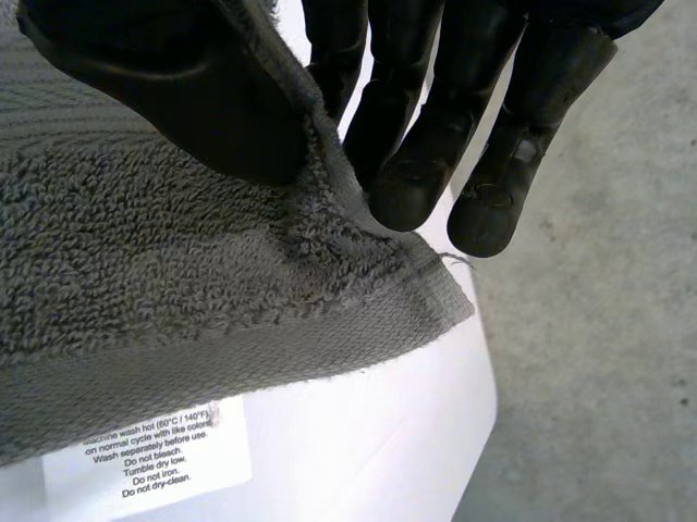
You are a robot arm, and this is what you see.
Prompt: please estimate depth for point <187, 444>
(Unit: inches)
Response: Maybe 7.2 in.

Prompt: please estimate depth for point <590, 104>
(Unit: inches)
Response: Maybe 19.2 in.

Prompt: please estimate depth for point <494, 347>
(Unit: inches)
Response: Maybe 23.3 in.

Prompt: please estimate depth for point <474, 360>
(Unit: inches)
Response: Maybe 21.1 in.

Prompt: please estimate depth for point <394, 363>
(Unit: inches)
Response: Maybe 13.7 in.

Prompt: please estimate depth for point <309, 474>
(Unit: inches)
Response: Maybe 9.6 in.

